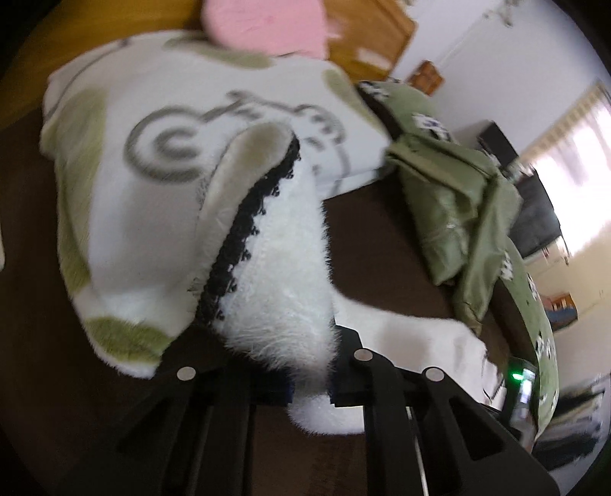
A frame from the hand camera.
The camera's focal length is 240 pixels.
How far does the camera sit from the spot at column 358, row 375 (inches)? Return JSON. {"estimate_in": 2.8}
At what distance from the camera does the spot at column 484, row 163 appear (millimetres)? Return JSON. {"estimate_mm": 387}
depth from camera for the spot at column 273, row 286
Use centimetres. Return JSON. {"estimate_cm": 6.7}
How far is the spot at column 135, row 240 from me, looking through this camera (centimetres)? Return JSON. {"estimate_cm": 12.7}
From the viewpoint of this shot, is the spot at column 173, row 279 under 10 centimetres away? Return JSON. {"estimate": false}
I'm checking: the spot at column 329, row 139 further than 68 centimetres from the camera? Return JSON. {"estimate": false}
